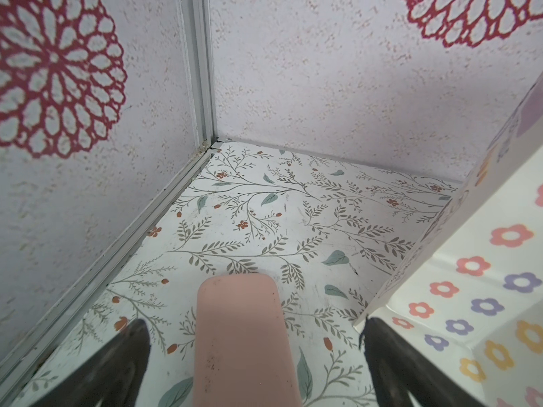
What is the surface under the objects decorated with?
The objects rest on a white surface printed with leafy vines and small reddish-orange flowers and berries.
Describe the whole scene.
A wrist camera looks past two dark gripper fingers into a corner with speckled pale walls carrying dark red lacy round patterns. A pink block with rounded corners sits on a white surface printed with leaves and vines. On the right is a pale item covered in colorful flower shapes.
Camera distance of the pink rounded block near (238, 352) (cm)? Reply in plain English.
About 15.8 cm from the camera.
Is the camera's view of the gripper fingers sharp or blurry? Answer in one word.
Blurry
